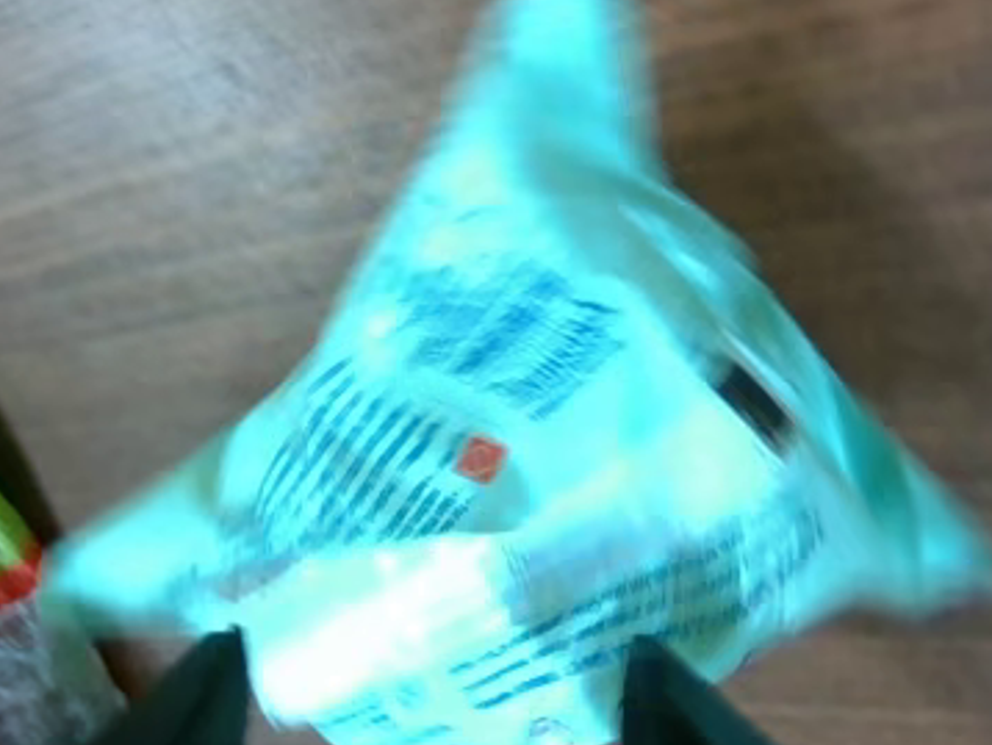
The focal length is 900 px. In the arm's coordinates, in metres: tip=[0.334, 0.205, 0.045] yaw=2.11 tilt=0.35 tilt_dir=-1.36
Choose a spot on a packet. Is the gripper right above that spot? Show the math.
Packet: at (602, 463)
Going straight down, the gripper lands at: (435, 666)
Error right in the picture: about 0.015 m
Error up in the picture: about 0.024 m
Picture right, in the arm's axes = (cos(yaw), sin(yaw)) = (cos(2.11), sin(2.11)) = (-0.513, 0.858)
Picture up, in the arm's axes = (-sin(yaw), cos(yaw)) = (-0.858, -0.513)
Move = error right * picture right + error up * picture up = 0.015 * (-0.513, 0.858) + 0.024 * (-0.858, -0.513) = (-0.028, 0.001) m
Goal = tip + move = (0.334, 0.205) + (-0.028, 0.001) = (0.306, 0.206) m
Length of the move = sqrt((-0.028)^2 + 0.001^2) = 0.028 m
Lined up (within 0.02 m)? 0.028 >= 0.02, so no
